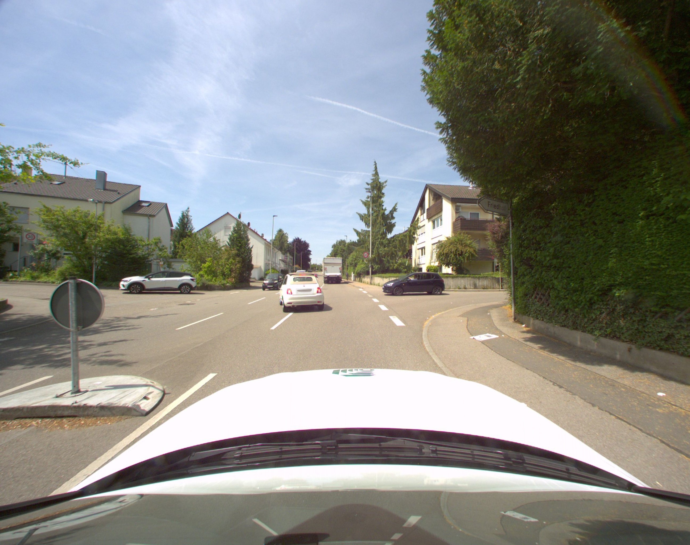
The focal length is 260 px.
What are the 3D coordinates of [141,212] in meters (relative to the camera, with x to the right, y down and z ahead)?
(-21.97, -6.06, 27.18)

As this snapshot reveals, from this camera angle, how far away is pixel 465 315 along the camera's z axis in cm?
840

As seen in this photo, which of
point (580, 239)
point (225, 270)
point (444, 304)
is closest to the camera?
point (580, 239)

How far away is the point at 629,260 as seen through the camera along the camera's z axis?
3372 mm

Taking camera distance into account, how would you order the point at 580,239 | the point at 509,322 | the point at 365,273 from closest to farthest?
1. the point at 580,239
2. the point at 509,322
3. the point at 365,273

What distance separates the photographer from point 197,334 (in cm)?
661

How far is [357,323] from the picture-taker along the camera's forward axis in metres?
7.63

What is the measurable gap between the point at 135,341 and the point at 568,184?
30.9 feet

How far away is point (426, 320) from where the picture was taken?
26.1 feet

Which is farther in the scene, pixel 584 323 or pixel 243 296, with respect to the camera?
pixel 243 296

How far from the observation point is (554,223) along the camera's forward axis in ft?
15.5

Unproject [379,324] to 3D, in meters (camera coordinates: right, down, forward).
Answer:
(0.84, 1.52, 7.43)

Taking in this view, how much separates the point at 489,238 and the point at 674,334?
6.17 m

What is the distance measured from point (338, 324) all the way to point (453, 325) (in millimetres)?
3155

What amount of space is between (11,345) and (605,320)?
1161cm

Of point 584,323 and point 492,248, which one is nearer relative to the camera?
point 584,323

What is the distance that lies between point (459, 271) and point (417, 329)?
17078mm

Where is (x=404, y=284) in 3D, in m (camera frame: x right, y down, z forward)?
(3.45, 0.82, 16.33)

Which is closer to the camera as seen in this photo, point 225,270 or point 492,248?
point 492,248

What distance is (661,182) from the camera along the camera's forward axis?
3.05 m

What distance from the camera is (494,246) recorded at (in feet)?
30.9

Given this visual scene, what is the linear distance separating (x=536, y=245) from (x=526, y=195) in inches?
82.3

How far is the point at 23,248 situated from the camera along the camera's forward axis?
22.5 m
